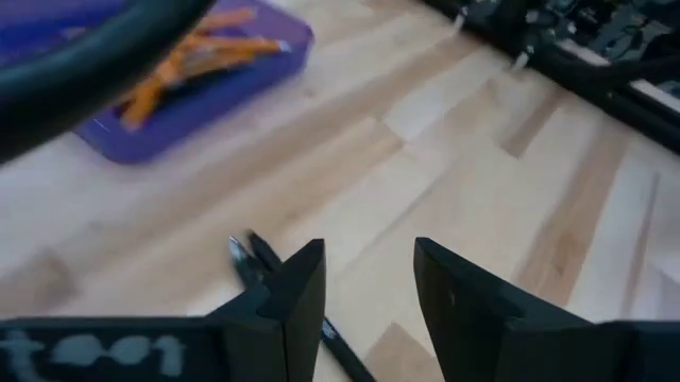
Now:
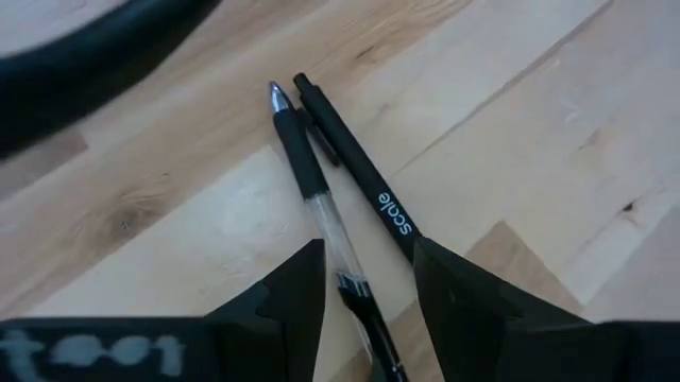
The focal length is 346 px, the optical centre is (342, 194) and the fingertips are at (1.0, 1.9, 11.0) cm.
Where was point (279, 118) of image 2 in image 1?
[239, 263]
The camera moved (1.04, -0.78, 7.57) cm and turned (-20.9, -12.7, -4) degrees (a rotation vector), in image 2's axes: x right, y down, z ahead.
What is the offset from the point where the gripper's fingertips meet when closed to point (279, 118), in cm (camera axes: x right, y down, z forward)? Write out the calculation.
In image 1: (239, 263)
Lens distortion: small
Without the rotation = (239, 263) rotated by (20.9, 12.7, 4) degrees = (319, 130)
Parallax in x = 319 - 279 = 40 px
Pixels from centre = 319 - 342 = -23 px
Depth = (focal length * move right - pixels from centre * move ahead) / parallax = (346 * 1.04 - (-23) * 7.57) / 40 = (359.84 - (-174.11)) / 40 = 533.95 / 40 = 13.3 cm
Right of the camera = (x - centre x) * depth / focal length = (279 - 342) * 13.3 / 346 = -2.4 cm
Down from the camera = (y - centre y) * depth / focal length = (118 - 194) * 13.3 / 346 = -2.9 cm
Offset = (right, down, depth) - fingertips = (-2.4, -2.9, 13.3) - (1.0, 1.9, 11.0) = (-3.4, -4.8, 2.3) cm
Between the fingers? no
